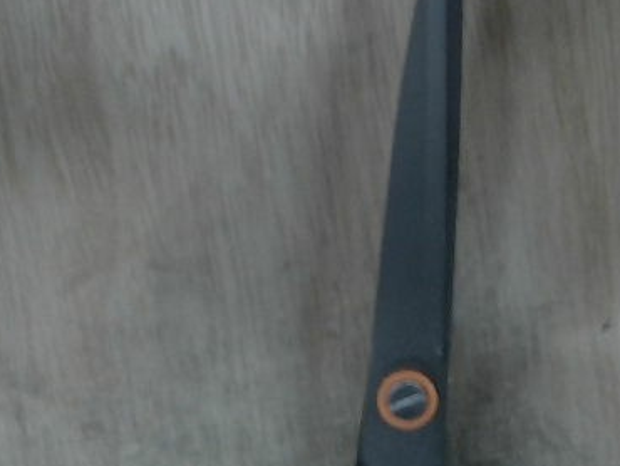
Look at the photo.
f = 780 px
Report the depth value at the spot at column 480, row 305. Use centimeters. 15.0 cm.
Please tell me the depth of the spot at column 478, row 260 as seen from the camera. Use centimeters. 14.9 cm.
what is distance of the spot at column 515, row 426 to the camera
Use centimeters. 15.3 cm.
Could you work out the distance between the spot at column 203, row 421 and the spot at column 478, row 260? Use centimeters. 6.2 cm.
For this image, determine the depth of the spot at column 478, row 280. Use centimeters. 15.0 cm.
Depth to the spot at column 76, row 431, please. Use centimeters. 15.4 cm.
